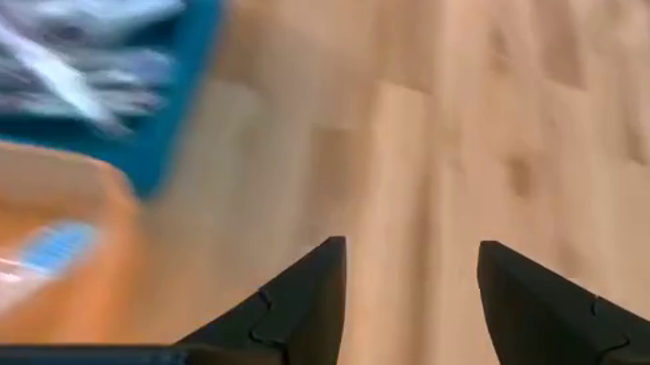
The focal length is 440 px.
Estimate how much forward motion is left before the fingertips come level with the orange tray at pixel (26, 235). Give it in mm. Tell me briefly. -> 98 mm ahead.
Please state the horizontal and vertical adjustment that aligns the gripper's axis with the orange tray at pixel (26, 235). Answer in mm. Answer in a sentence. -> The gripper should go 187 mm left and 39 mm down.
